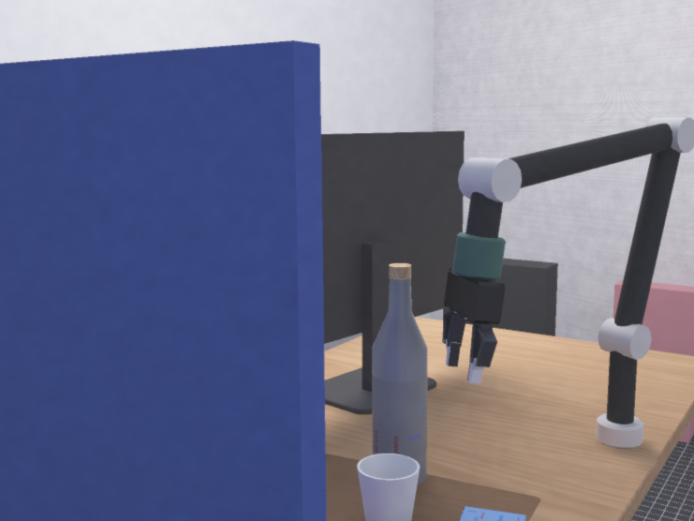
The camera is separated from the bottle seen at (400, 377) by 1056 mm.
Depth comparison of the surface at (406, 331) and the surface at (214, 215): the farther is the surface at (406, 331).
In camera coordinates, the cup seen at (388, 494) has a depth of 933 mm.
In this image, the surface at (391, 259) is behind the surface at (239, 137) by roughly 1067 mm.
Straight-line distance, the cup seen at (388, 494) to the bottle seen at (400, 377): 173 mm.
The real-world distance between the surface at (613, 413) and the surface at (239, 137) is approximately 1005 mm.
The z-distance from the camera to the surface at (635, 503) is 1062 mm.
